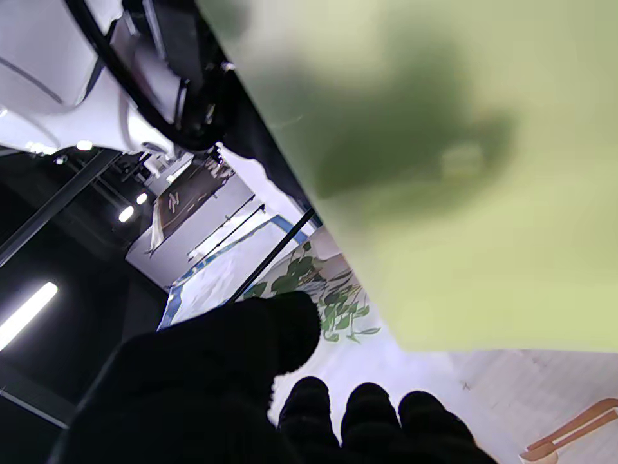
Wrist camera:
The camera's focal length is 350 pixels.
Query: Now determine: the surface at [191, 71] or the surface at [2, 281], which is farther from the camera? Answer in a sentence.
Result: As for the surface at [191, 71] and the surface at [2, 281], the farther away is the surface at [2, 281].
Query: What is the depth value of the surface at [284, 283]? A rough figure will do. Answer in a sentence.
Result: In camera coordinates, the surface at [284, 283] has a depth of 891 mm.
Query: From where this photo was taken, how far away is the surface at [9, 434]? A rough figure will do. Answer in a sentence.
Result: The z-distance from the camera to the surface at [9, 434] is 2702 mm.
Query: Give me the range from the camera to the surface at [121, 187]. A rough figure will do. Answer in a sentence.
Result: The distance between the lens and the surface at [121, 187] is 4837 mm.
